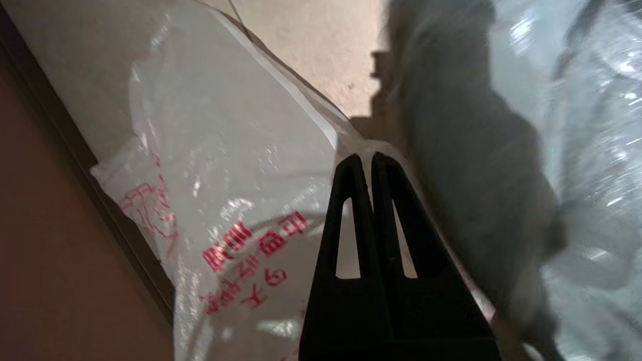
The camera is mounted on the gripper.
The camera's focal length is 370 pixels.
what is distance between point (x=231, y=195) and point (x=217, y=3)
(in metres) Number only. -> 0.232
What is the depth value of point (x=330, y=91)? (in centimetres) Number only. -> 39.2
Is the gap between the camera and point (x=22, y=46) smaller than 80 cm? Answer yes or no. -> Yes.
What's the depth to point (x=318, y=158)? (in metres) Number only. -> 0.320
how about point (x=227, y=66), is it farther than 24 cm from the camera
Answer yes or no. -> Yes.
